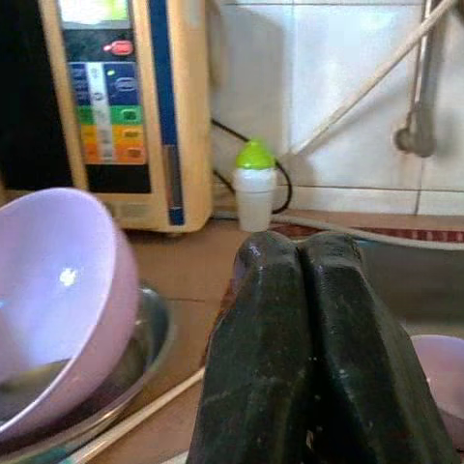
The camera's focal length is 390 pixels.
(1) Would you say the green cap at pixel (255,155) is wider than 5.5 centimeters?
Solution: No
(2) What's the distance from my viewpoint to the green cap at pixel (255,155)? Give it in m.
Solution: Roughly 0.456 meters
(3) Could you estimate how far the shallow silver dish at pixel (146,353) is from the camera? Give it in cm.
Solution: Roughly 24.1 centimeters
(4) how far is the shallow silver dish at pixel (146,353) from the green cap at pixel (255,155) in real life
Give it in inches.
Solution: Roughly 11.0 inches
